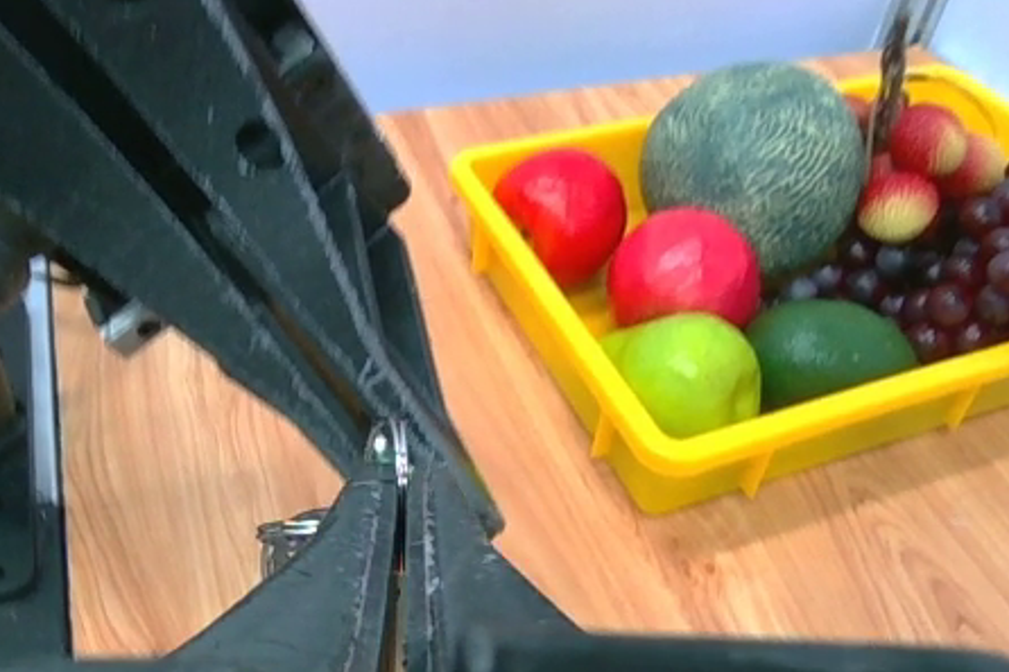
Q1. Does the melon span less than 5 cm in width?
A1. nope

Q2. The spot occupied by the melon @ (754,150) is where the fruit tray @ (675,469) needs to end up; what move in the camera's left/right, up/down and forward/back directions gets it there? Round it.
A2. right 7 cm / up 15 cm / forward 9 cm

